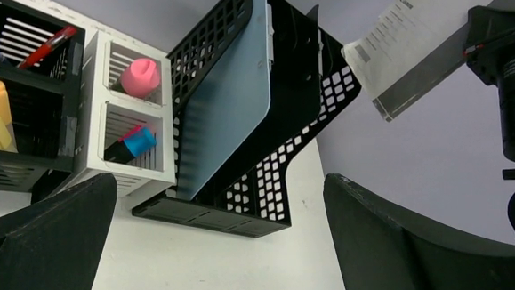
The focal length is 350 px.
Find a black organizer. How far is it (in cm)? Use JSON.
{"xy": [44, 91], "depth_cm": 35.3}
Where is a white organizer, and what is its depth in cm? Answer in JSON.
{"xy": [110, 113], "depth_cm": 41.4}
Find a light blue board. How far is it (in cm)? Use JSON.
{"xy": [229, 104], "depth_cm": 40.2}
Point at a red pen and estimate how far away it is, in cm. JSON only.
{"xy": [67, 31], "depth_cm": 39.2}
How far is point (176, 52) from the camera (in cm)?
54.4
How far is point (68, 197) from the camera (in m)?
0.112
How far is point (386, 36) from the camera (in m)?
0.488
